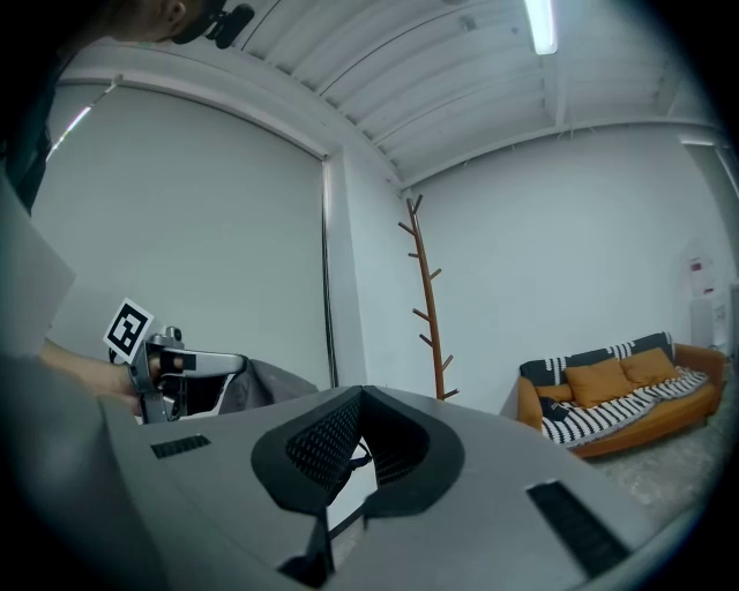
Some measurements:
So how far is the point at (229,327) from the point at (497,159)?
A) 95.7 inches
B) 204.4 inches
A

So how far is the point at (380,331) from the point at (236,212)?
A) 39.6 inches
B) 87.9 inches
C) 59.0 inches
D) 26.5 inches
A

So how far is the point at (504,262) from the point at (351,191)?
A) 208.7 inches
B) 52.2 inches
C) 104.3 inches
B

I'd like the distance from the camera to the point at (351,191).
A) 17.9 inches
B) 27.1 inches
C) 41.2 inches
C

The point at (229,327) and the point at (497,159): which of them is farther from the lens?
A) the point at (497,159)
B) the point at (229,327)
A

Of the point at (431,165) and the point at (236,212), which has the smaller depth?
A) the point at (236,212)
B) the point at (431,165)
A

Is distance camera to the point at (380,331) smaller than 88 inches?
A) No
B) Yes
B

